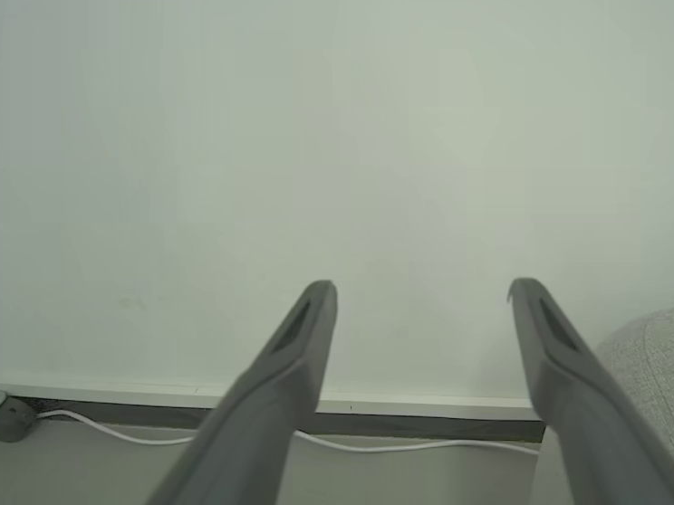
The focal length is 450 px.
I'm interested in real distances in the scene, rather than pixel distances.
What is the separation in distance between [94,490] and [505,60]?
2.004 feet

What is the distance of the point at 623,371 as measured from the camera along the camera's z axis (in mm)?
229

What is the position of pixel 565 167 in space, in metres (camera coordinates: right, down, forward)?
(0.191, -0.071, 0.351)

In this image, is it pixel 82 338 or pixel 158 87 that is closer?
pixel 158 87

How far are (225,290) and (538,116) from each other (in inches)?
13.61

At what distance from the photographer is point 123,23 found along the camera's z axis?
0.371m

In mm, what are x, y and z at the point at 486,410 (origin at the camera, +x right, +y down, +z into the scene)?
(168, 178, 483)

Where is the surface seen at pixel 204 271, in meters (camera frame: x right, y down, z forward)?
(-0.132, 0.019, 0.481)

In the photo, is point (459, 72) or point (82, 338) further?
point (82, 338)

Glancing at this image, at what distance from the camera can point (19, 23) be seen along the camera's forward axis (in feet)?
1.272

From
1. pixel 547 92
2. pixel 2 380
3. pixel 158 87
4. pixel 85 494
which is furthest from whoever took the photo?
pixel 2 380

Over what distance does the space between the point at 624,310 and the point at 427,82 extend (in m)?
0.292

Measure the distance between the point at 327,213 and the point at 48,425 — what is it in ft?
1.625

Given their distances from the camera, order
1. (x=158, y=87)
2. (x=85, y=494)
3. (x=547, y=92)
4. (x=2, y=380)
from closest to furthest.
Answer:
(x=547, y=92), (x=158, y=87), (x=85, y=494), (x=2, y=380)

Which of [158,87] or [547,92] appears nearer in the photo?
[547,92]

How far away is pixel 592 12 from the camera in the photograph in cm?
29.2

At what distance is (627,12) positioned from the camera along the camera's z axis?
0.942 feet

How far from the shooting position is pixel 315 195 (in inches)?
16.21

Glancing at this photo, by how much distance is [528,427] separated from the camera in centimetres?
48.8

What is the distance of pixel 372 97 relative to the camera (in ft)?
1.174

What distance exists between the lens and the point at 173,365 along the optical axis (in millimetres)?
561

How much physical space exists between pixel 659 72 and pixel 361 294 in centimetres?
32.1

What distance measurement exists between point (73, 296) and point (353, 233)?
12.88 inches
